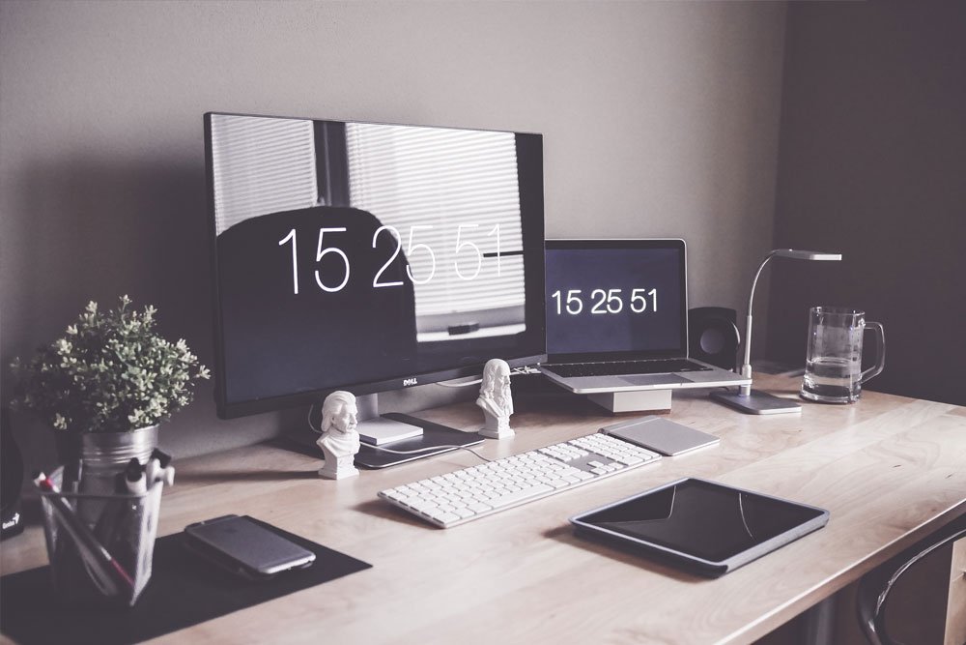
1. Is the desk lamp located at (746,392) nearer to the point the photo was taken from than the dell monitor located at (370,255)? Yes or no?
no
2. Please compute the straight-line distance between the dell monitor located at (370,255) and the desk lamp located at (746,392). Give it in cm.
66.1 centimeters
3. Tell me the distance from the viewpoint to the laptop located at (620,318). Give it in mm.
2015 millimeters
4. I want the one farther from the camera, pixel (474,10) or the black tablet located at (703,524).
pixel (474,10)
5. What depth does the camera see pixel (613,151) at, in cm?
213.4 centimeters
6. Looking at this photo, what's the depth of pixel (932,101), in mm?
2193 millimeters
